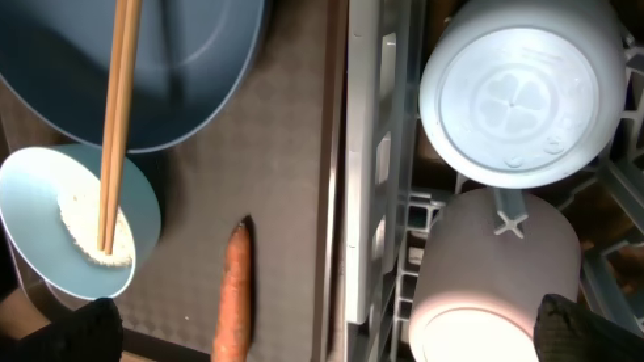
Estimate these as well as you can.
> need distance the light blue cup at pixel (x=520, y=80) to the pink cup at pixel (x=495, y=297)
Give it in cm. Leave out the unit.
7.7
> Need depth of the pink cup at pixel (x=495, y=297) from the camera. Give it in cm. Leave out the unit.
15.5
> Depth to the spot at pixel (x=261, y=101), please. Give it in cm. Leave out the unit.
26.3
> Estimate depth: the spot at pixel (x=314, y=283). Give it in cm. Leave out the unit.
30.2
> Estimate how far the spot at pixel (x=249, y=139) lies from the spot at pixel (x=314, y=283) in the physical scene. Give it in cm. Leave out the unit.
11.1
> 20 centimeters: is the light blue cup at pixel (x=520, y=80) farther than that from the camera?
No.
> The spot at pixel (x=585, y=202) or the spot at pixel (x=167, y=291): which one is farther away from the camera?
spot at pixel (x=167, y=291)
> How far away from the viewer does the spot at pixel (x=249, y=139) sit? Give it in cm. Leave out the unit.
27.5
